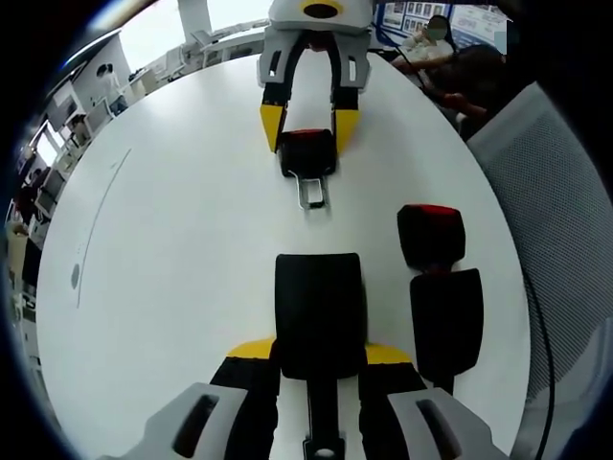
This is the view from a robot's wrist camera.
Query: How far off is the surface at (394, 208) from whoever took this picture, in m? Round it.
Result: Roughly 0.17 metres
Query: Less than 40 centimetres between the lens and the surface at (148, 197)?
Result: Yes
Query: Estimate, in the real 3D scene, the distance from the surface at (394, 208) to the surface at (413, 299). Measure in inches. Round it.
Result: Roughly 3 inches
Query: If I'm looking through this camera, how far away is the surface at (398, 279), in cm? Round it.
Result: Roughly 15 centimetres
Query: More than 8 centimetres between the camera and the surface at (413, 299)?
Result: Yes
